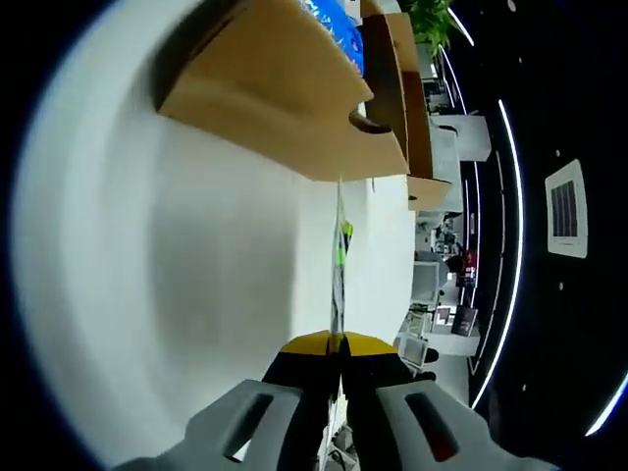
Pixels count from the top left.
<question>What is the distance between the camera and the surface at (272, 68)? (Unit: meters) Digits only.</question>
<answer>0.054</answer>
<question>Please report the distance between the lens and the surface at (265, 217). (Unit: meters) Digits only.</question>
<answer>0.148</answer>
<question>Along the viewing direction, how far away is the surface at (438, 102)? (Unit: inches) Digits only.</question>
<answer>164.2</answer>
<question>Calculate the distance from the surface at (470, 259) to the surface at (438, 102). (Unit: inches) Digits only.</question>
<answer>174.1</answer>
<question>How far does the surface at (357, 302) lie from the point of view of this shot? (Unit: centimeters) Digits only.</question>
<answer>30.9</answer>
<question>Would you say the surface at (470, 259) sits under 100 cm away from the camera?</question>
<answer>No.</answer>
